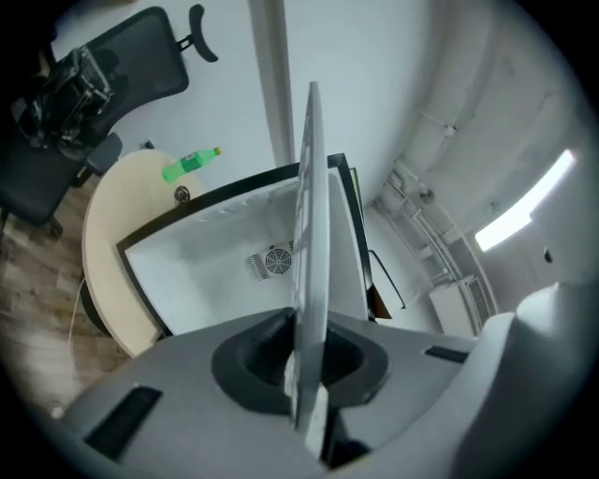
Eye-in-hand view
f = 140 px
Measured from the camera, pixel <290, 135> is 102.6 centimetres away.
Checking pixel <271, 142> against pixel <212, 233>, the farther from the camera turns out to be pixel <271, 142>.
As for pixel <408, 312> and pixel <393, 230>, the farther away is pixel <393, 230>.
